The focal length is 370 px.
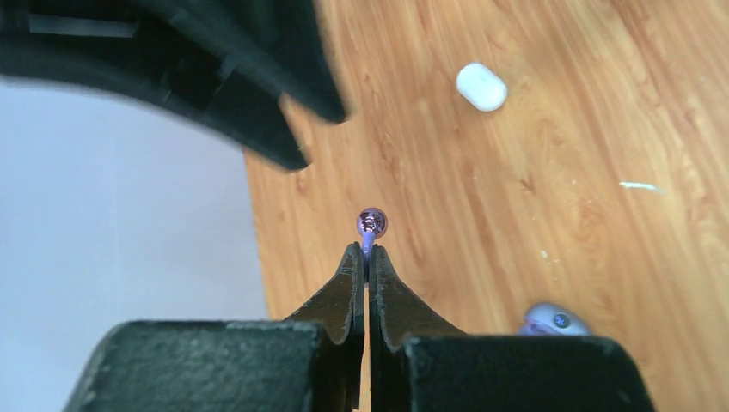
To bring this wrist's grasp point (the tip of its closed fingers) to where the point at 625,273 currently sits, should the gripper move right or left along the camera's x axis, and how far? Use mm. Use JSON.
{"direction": "right", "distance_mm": 237}

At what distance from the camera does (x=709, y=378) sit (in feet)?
0.99

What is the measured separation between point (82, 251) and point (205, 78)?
484 mm

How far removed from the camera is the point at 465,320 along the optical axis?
437 millimetres

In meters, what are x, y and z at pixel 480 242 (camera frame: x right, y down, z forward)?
(0.126, 0.038, 0.432)

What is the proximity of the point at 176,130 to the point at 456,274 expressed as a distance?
1.813ft

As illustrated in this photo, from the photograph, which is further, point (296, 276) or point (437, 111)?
point (296, 276)

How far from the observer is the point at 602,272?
353 mm

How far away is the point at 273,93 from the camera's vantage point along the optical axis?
0.18 metres

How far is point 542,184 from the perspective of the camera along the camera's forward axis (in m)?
0.39

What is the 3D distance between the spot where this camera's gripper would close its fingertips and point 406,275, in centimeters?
35.4

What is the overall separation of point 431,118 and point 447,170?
0.241 ft

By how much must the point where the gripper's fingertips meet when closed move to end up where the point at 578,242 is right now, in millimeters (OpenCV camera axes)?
(207, 15, 218)

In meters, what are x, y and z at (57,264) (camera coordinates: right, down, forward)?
(-0.406, 0.072, 0.475)

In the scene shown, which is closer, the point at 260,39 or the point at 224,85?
the point at 260,39

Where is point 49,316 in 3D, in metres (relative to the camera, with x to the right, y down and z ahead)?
(-0.397, 0.132, 0.453)

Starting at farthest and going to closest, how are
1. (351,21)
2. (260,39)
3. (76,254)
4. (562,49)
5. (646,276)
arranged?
1. (351,21)
2. (76,254)
3. (562,49)
4. (646,276)
5. (260,39)

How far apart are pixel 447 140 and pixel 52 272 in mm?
530

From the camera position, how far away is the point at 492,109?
423 mm

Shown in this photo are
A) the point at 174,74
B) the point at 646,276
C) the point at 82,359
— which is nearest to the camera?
the point at 174,74

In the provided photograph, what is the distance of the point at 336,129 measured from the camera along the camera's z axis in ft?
1.95

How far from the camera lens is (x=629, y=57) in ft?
1.15

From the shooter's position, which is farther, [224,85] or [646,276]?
[646,276]

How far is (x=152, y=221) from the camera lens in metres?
0.58

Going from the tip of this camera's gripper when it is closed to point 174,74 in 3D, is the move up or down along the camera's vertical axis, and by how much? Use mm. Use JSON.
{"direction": "up", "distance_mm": 72}

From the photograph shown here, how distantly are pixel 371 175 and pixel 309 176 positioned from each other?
0.14 meters

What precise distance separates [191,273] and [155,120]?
0.908 feet
